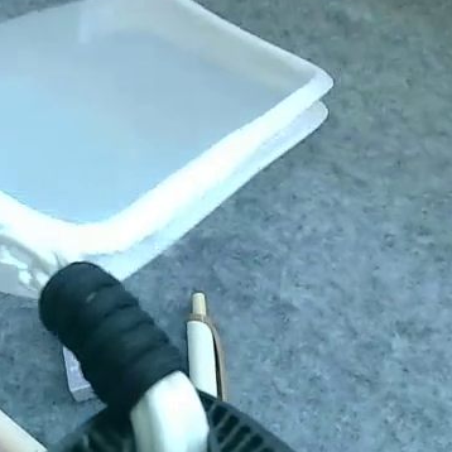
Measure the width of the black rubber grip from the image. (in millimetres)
Approx. 16 mm
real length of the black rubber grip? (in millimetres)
Approx. 29 mm
